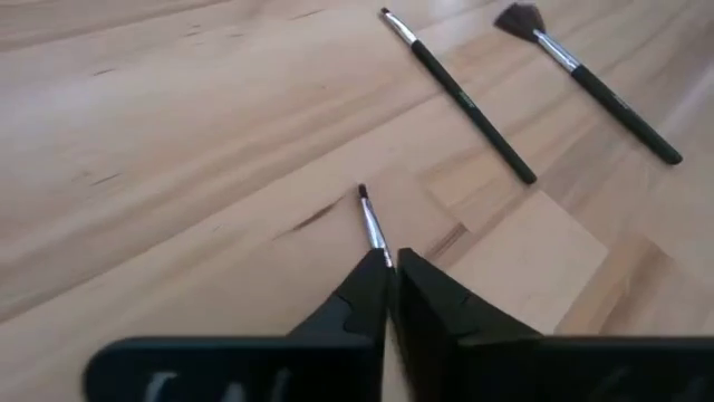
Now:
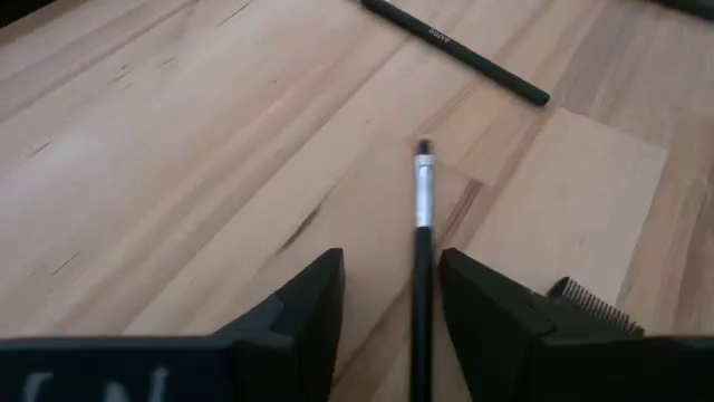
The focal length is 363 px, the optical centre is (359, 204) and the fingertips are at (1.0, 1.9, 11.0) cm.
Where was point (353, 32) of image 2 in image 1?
[398, 70]
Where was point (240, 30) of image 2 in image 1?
[306, 31]
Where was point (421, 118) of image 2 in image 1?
[433, 161]
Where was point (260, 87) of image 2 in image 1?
[309, 87]
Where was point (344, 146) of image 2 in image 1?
[366, 163]
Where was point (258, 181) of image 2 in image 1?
[288, 166]
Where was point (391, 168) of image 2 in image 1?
[399, 193]
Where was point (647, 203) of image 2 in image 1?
[582, 285]
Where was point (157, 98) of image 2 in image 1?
[219, 65]
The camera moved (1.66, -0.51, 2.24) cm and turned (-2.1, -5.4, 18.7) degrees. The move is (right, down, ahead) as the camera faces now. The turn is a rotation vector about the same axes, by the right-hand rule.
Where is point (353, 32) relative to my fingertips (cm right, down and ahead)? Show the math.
Same point in image 1: (398, 70)
Lens distortion: small
With the camera's turn undone = (398, 70) rotated by (2.1, 5.4, -18.7) degrees = (385, 42)
Parallax in x = 385 − 353 = 32 px
Pixels from centre = 385 − 359 = 26 px
Depth = (focal length × move right − pixels from centre × move ahead) / parallax = (363 × 1.66 − 26 × 2.24) / 32 = (602.58 − 58.24) / 32 = 544.34 / 32 = 17.0 cm
Right of the camera = (x − centre x) × depth / focal length = (353 − 359) × 17.0 / 363 = -0.3 cm
Down from the camera = (y − centre y) × depth / focal length = (32 − 204) × 17.0 / 363 = -8.1 cm
From the fingertips = (right, down, depth) − fingertips = (-0.3, -8.1, 17.0) − (1.0, 1.9, 11.0) = (-1.3, -10.0, 6.0) cm
Between the fingers? no
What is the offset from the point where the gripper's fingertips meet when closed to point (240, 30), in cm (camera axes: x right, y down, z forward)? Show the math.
Same point in image 1: (306, 31)
Lens distortion: small
With the camera's turn undone = (306, 31) rotated by (2.1, 5.4, -18.7) degrees = (285, 38)
Parallax in x = 285 − 240 = 45 px
Pixels from centre = 285 − 359 = -74 px
Depth = (focal length × move right − pixels from centre × move ahead) / parallax = (363 × 1.66 − (-74) × 2.24) / 45 = (602.58 − (-165.76)) / 45 = 768.34 / 45 = 17.1 cm
Right of the camera = (x − centre x) × depth / focal length = (240 − 359) × 17.1 / 363 = -5.6 cm
Down from the camera = (y − centre y) × depth / focal length = (30 − 204) × 17.1 / 363 = -8.2 cm
From the fingertips = (right, down, depth) − fingertips = (-5.6, -8.2, 17.1) − (1.0, 1.9, 11.0) = (-6.6, -10.1, 6.1) cm
Between the fingers? no
